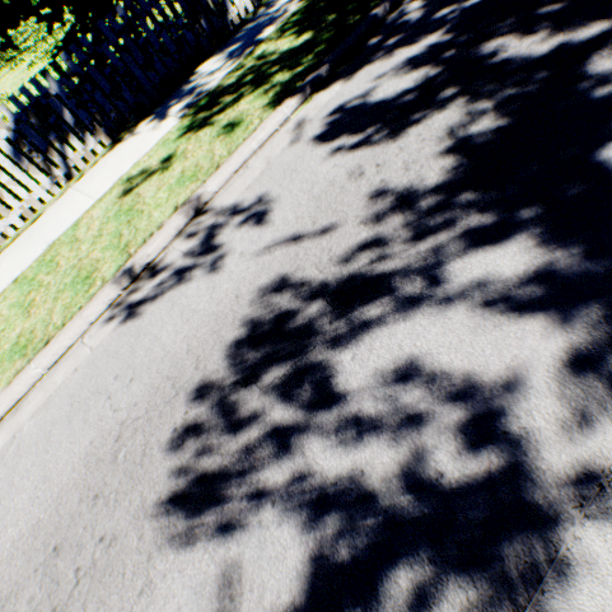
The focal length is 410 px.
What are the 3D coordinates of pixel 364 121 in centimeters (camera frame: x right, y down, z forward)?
(63, -190, 439)

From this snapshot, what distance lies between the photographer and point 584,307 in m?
2.23

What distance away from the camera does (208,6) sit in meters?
7.60

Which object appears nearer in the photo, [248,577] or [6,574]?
[248,577]

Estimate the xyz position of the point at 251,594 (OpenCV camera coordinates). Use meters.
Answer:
(-0.30, 1.58, 2.11)

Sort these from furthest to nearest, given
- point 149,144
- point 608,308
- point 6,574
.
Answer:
1. point 149,144
2. point 6,574
3. point 608,308

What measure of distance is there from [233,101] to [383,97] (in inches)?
94.4

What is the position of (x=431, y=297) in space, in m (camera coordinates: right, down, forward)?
(0.86, -0.05, 2.73)

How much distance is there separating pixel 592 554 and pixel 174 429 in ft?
8.72

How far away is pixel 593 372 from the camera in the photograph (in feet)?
6.58

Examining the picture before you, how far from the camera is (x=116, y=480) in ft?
9.95

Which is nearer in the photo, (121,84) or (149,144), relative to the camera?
(149,144)

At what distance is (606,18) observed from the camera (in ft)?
11.9

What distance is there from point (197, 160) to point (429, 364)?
417 centimetres

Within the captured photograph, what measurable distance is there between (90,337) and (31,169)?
3923mm

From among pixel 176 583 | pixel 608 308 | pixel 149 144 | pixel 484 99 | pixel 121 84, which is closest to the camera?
pixel 608 308

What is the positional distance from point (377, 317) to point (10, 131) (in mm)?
6498

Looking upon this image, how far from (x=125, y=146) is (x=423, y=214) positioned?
5.48m

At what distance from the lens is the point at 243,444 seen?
2.71 meters

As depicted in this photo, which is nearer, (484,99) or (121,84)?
(484,99)

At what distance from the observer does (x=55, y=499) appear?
10.5 ft

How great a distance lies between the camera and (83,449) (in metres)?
3.39

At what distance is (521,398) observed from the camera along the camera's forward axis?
6.85 ft
